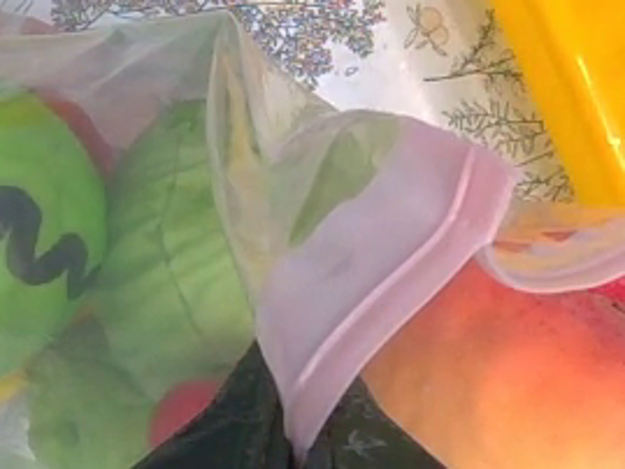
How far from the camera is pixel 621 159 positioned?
368mm

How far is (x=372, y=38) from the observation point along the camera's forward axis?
1.338ft

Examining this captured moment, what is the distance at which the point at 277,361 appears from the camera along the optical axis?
11.8cm

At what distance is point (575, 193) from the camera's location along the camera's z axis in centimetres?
41.5

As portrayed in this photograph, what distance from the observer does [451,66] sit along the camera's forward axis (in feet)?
1.371

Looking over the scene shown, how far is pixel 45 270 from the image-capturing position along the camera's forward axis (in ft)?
0.713

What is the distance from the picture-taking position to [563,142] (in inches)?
15.91

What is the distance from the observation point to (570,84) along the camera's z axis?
36.7 cm
